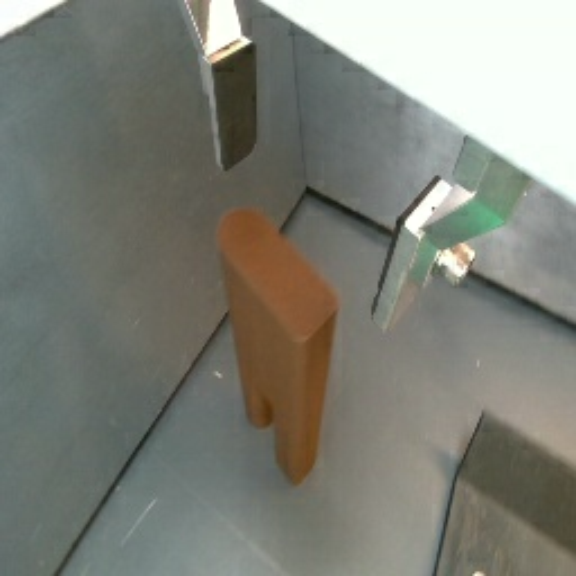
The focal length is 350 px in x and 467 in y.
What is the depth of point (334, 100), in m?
0.373
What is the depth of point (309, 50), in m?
0.380
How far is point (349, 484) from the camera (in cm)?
25.4
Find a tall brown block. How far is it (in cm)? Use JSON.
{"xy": [282, 313], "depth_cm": 14.0}
